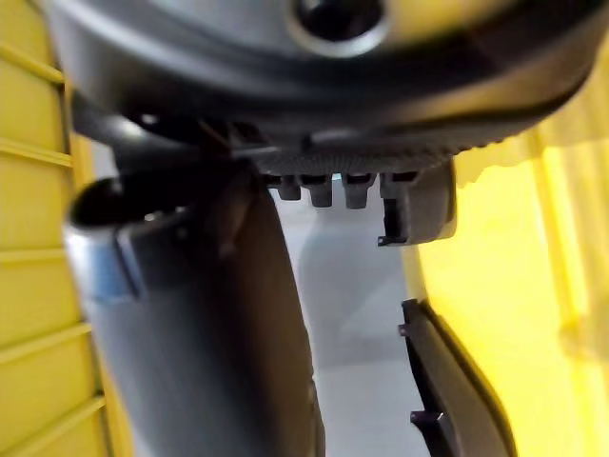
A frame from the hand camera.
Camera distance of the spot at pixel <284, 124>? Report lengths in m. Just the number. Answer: 0.063
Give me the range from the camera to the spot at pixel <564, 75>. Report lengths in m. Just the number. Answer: 0.070
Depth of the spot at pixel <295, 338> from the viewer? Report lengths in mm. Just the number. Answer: 78
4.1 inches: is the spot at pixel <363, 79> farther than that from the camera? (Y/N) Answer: N
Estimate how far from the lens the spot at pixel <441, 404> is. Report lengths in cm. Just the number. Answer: 17.2
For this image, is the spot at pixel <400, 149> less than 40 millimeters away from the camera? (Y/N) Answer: N
